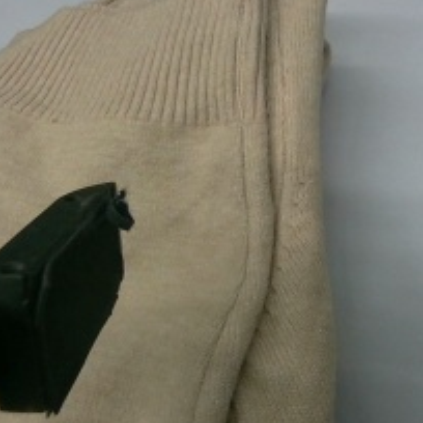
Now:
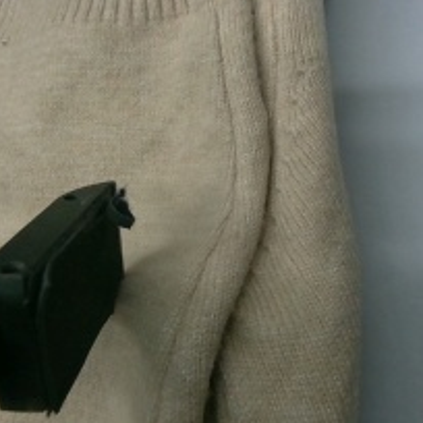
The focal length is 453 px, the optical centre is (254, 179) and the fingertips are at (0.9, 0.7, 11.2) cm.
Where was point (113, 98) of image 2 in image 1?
[149, 180]
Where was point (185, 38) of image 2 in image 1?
[214, 143]
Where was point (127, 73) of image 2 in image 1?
[163, 163]
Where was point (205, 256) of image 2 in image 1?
[226, 312]
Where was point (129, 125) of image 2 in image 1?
[160, 203]
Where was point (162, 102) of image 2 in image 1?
[190, 189]
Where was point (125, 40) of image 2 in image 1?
[165, 137]
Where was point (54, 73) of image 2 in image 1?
[103, 154]
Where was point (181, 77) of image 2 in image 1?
[208, 172]
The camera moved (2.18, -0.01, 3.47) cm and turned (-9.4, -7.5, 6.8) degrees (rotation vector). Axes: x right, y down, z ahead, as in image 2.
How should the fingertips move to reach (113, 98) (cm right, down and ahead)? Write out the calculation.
Match in image 1: (149, 180)
Lens distortion: small
Without the rotation = (149, 180) rotated by (9.4, 7.5, -6.8) degrees = (206, 115)
Parallax in x = 206 - 113 = 93 px
Pixels from centre = 206 - 254 = -48 px
Depth = (focal length × move right - pixels from centre × move ahead) / parallax = (453 × 2.18 - (-48) × 3.47) / 93 = (987.54 - (-166.56)) / 93 = 1154.1 / 93 = 12.4 cm
Right of the camera = (x - centre x) × depth / focal length = (113 - 254) × 12.4 / 453 = -3.9 cm
Down from the camera = (y - centre y) × depth / focal length = (98 - 179) × 12.4 / 453 = -2.2 cm
From the fingertips = (right, down, depth) - fingertips = (-3.9, -2.2, 12.4) - (0.9, 0.7, 11.2) = (-4.8, -2.9, 1.2) cm
Between the fingers? no
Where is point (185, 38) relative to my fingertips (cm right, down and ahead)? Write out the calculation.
Match in image 1: (214, 143)
Lens distortion: small
Without the rotation = (214, 143) rotated by (9.4, 7.5, -6.8) degrees = (265, 68)
Parallax in x = 265 - 185 = 80 px
Pixels from centre = 265 - 254 = 11 px
Depth = (focal length × move right - pixels from centre × move ahead) / parallax = (453 × 2.18 - 11 × 3.47) / 80 = (987.54 - 38.17) / 80 = 949.37 / 80 = 11.9 cm
Right of the camera = (x - centre x) × depth / focal length = (185 - 254) × 11.9 / 453 = -1.8 cm
Down from the camera = (y - centre y) × depth / focal length = (38 - 179) × 11.9 / 453 = -3.7 cm
From the fingertips = (right, down, depth) - fingertips = (-1.8, -3.7, 11.9) - (0.9, 0.7, 11.2) = (-2.7, -4.4, 0.7) cm
Between the fingers? no
